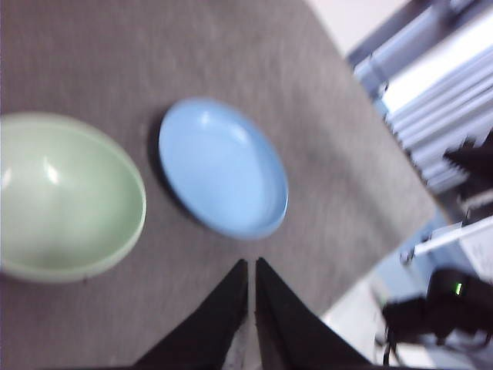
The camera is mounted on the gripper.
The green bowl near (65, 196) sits 257 millimeters from the gripper's fingertips.
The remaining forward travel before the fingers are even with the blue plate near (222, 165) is 346 millimeters.
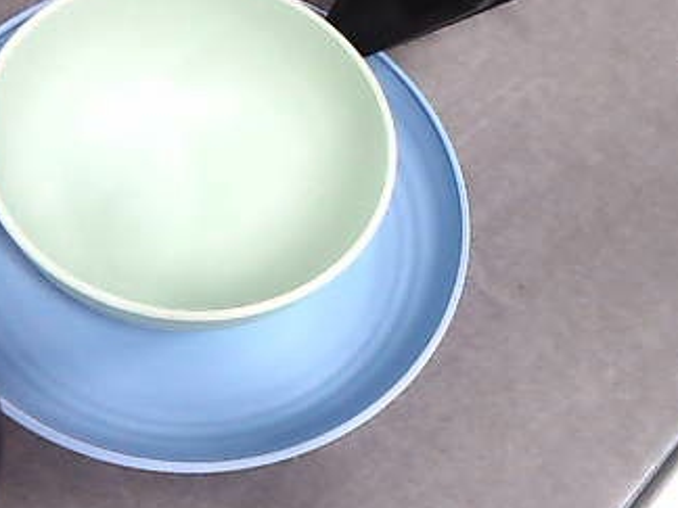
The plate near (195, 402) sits 212 millimeters from the gripper's fingertips.
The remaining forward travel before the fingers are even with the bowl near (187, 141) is 251 millimeters.
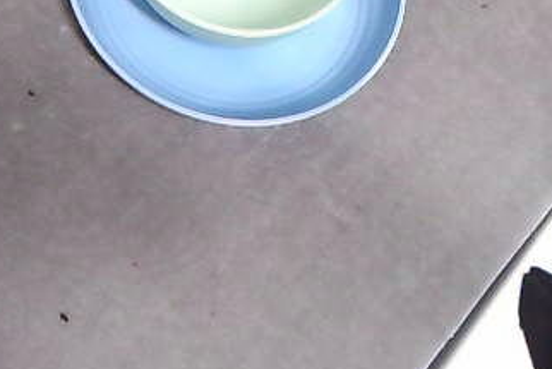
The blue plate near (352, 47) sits 353 millimeters from the gripper's fingertips.
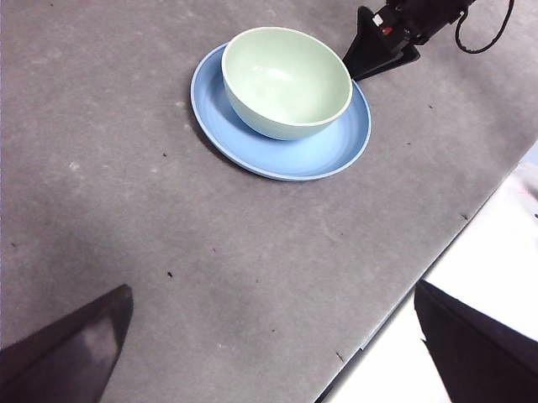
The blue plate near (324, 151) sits 314 millimeters from the gripper's fingertips.
